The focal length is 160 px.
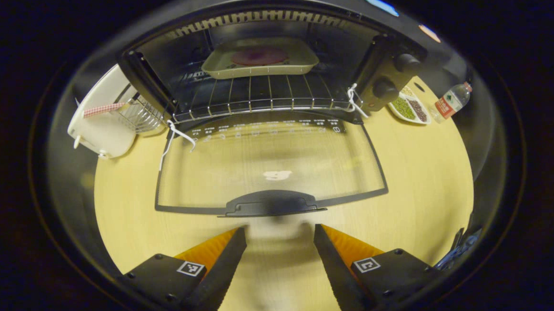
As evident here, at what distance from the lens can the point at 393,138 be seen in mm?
226

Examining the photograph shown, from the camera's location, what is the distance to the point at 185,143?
0.220m

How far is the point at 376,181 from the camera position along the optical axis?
0.621ft

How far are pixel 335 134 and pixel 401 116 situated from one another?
181 millimetres

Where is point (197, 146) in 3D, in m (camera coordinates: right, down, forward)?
(-0.124, -0.017, 0.216)

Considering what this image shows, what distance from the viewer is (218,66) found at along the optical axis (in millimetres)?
181

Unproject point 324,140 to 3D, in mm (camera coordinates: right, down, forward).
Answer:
(70, -27, 219)

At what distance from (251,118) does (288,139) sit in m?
0.072

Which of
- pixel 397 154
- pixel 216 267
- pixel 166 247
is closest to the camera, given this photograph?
pixel 216 267

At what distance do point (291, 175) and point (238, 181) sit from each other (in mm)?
70

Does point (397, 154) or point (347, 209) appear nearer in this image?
point (347, 209)

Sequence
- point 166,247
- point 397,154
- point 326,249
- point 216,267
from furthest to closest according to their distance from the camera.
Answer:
point 397,154, point 166,247, point 326,249, point 216,267

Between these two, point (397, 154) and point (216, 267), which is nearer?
point (216, 267)

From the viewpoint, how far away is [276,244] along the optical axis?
0.515ft

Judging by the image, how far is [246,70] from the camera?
16.1 cm

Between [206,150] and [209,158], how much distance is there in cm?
1.6

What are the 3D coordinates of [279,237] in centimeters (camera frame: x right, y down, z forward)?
(0.4, 11.3, 16.1)

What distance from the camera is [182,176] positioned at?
0.644ft

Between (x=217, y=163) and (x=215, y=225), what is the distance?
0.096m

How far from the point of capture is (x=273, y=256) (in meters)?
0.149

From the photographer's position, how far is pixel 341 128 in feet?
0.747

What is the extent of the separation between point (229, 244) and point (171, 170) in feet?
0.572

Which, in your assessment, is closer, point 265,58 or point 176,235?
point 176,235
